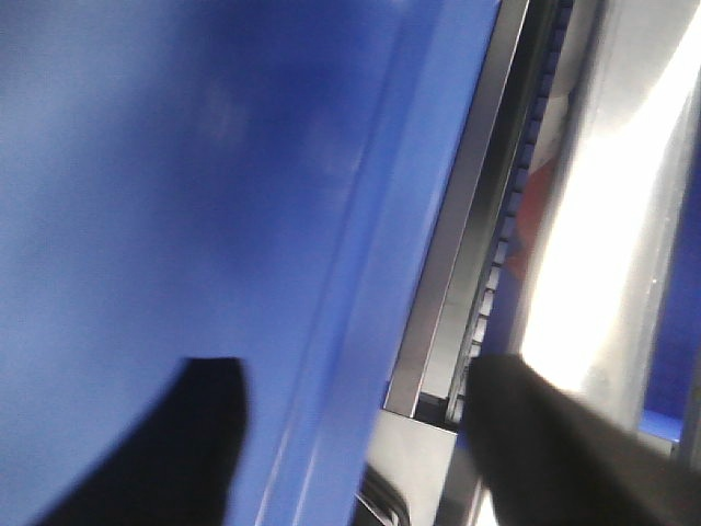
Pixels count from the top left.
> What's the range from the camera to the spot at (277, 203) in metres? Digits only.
0.206
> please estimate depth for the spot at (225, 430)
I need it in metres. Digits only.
0.091
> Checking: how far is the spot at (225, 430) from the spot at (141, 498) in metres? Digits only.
0.023
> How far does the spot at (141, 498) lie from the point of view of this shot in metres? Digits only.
0.069
